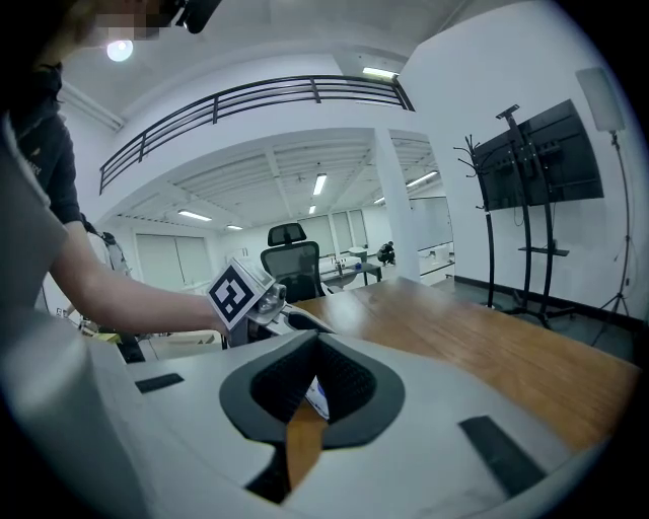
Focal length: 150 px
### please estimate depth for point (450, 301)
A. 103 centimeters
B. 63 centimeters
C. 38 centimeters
C.

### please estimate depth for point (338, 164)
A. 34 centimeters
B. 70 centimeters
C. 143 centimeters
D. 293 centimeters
D.

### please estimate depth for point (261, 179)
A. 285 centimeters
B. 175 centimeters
A.

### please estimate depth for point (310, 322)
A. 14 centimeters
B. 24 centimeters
B.

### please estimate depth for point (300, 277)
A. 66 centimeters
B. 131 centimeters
B.

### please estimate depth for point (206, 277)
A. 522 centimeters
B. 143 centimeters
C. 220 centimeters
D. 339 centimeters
A.

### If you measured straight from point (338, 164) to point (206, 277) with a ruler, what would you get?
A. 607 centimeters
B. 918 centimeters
A.

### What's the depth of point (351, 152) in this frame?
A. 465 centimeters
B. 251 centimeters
B.

